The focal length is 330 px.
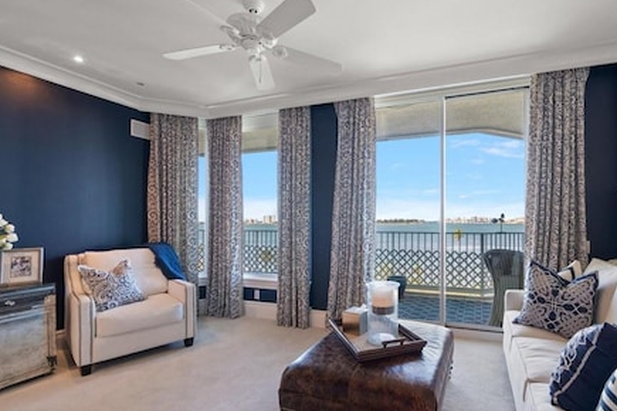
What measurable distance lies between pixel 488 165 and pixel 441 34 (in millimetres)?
1643

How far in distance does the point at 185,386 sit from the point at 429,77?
11.4ft

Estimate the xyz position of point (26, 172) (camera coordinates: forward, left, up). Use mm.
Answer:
(3597, 2525, 297)

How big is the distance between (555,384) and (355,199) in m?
2.66

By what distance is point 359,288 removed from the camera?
364cm

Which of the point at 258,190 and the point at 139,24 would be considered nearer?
the point at 139,24

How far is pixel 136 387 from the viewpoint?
272 cm

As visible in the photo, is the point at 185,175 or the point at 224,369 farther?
the point at 185,175

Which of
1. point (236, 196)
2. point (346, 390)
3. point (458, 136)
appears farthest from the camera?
point (236, 196)

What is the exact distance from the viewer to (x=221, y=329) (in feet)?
13.0

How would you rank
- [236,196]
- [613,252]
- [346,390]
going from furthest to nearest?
[236,196] > [613,252] > [346,390]

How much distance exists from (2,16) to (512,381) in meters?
4.29

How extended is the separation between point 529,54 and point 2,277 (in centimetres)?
490

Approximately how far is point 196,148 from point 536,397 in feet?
14.7

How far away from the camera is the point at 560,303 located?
6.50 ft

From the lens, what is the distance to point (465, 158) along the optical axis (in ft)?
11.7

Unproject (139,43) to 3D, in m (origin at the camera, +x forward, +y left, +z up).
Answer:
(3.09, 1.34, 1.34)

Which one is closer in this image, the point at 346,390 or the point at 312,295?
the point at 346,390

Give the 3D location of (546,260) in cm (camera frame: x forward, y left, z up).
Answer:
(275, -223, -51)

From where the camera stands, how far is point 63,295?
3.84 metres

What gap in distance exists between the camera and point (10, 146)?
351 centimetres

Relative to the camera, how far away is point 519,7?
2.12m

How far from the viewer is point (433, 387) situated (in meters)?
1.55
